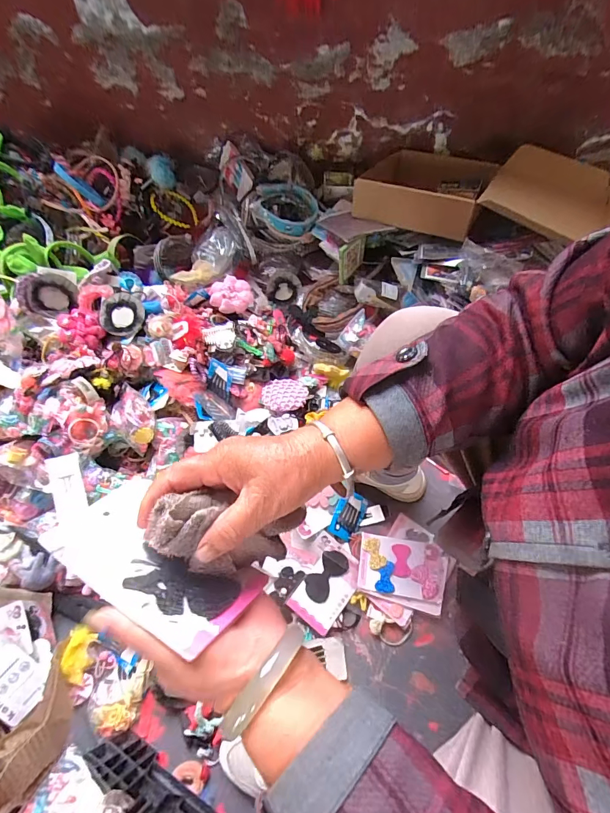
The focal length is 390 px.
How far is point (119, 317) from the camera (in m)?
0.819
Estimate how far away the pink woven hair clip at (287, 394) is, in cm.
83.8
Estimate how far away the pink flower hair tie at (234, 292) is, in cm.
91.4
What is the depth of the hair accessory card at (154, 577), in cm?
28.0
